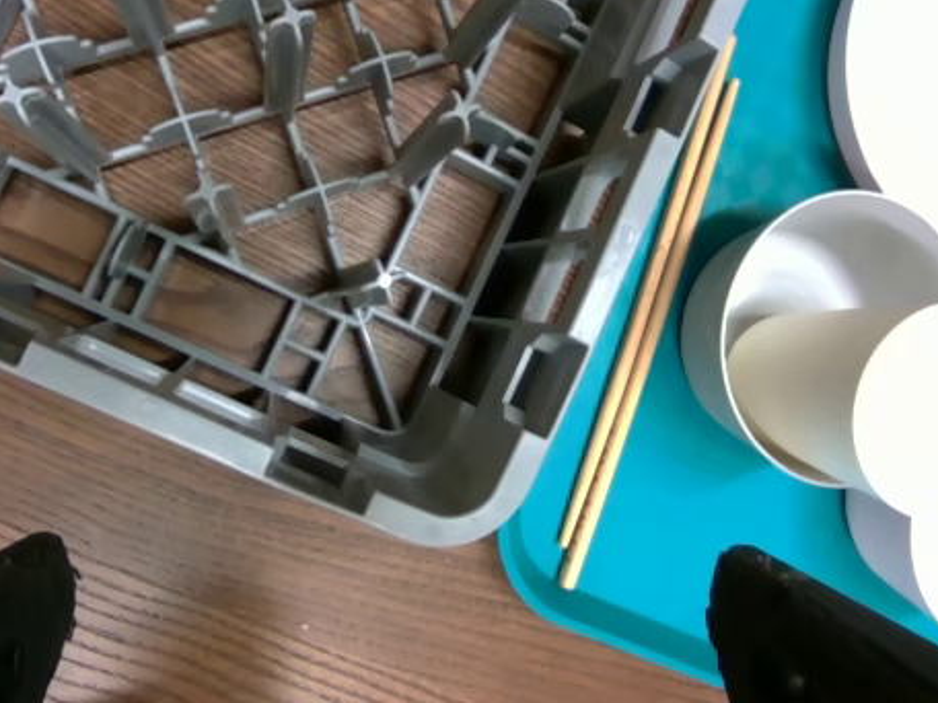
distance from fingertips to the dish rack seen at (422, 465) (millimetres)?
132

How far do I need to slide sideways to line up with the white paper cup seen at (889, 393) (millimetres)?
right: 166

how far is the white paper cup seen at (889, 393) in front of gripper along the direction its pointing
Report lengths in millimetres.
120

